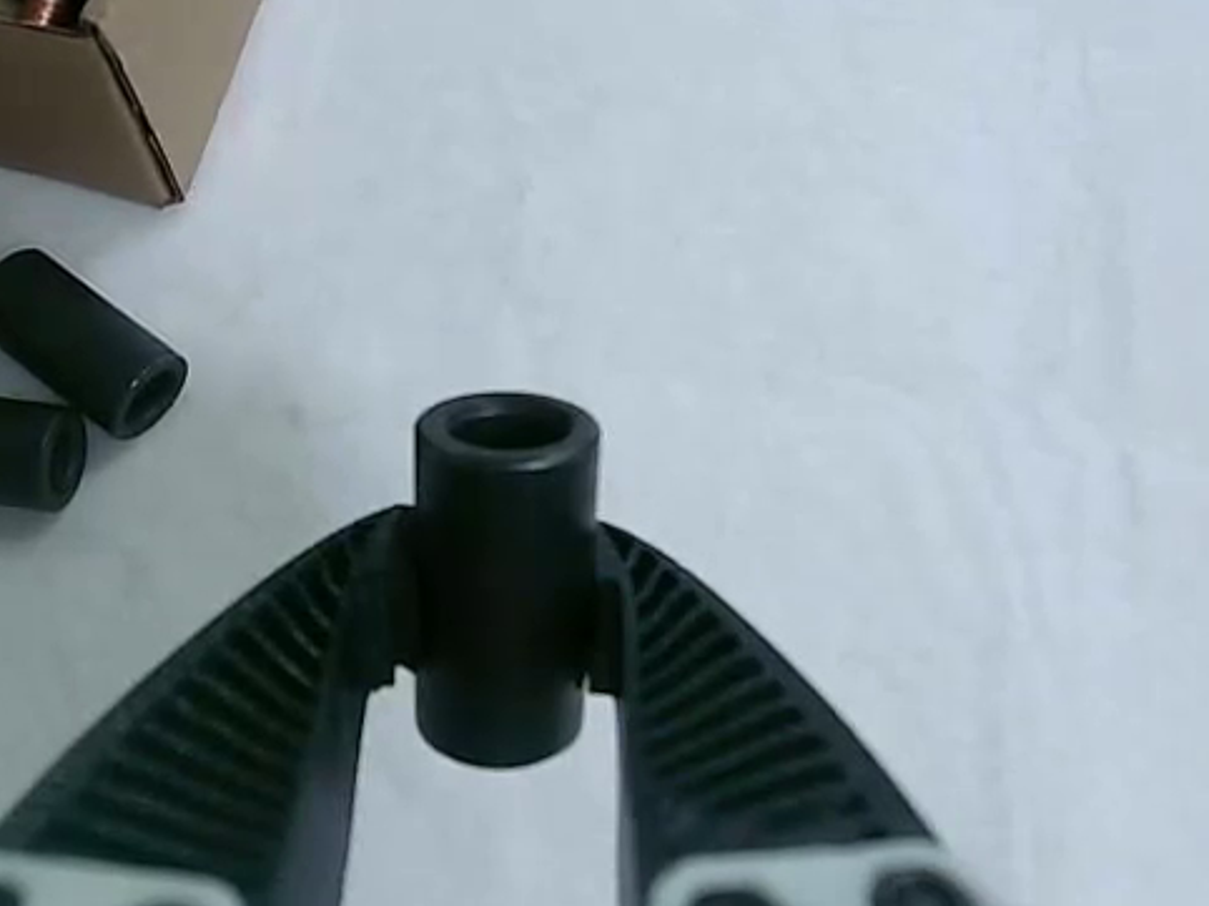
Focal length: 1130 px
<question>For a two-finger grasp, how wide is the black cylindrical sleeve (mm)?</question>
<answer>19 millimetres</answer>
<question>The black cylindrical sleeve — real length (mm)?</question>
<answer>42 millimetres</answer>
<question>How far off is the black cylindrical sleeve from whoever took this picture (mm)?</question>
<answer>118 millimetres</answer>
